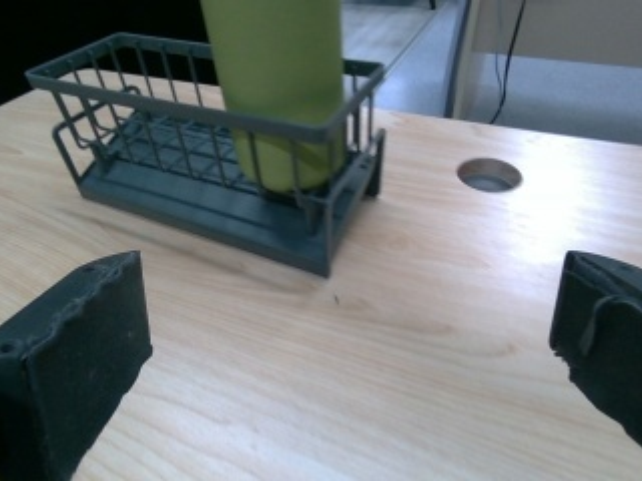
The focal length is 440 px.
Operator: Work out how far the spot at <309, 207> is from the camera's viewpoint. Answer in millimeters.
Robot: The depth is 269 mm.
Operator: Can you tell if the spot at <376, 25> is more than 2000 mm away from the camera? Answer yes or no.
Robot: Yes
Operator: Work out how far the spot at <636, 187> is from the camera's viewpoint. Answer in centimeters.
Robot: The depth is 33.2 cm.
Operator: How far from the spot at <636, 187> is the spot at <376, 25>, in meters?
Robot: Roughly 2.838 m.
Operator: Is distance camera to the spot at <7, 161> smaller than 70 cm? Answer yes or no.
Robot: Yes
